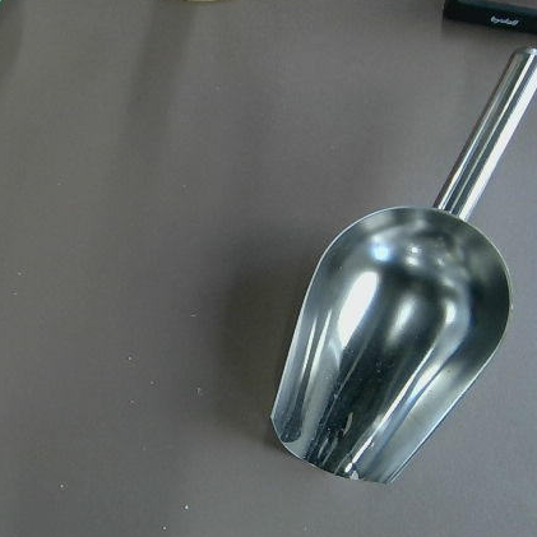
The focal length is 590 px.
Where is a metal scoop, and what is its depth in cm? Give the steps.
Position in the image: (407, 305)
Opposite edges: (349, 227), (509, 291)
Span in the image = sqrt((509 - 349)^2 + (291 - 227)^2) = 172 px
True span ≈ 8.4 cm
Depth = focal length * true span / span in the image = 590 * 8.4 / 172 = 28.8 cm
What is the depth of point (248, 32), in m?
0.36
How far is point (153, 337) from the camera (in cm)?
33.9
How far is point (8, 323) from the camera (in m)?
0.34
